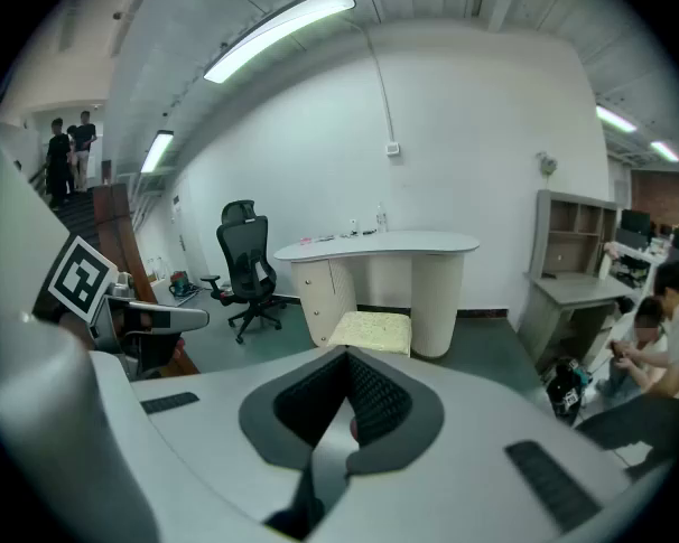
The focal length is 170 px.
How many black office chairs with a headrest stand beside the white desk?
There is one black office chair with a headrest.

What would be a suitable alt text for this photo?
A wide-angle view from a gripper shows a white desk and a black office chair in a room with people at the sides.

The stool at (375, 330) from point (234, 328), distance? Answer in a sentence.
distance from the stool at (375, 330) to point (234, 328) is roughly 152.9 cm

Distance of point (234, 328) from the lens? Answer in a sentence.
The distance between the lens and point (234, 328) is 154.9 cm.

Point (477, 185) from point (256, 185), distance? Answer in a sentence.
Point (477, 185) and point (256, 185) sit about 185.6 cm from each other.

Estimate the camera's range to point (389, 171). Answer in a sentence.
The camera's distance to point (389, 171) comes out to 101.0 cm.

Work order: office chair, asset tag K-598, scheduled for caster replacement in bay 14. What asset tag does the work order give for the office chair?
K-598

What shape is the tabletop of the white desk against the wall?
Curved, like a kidney bean

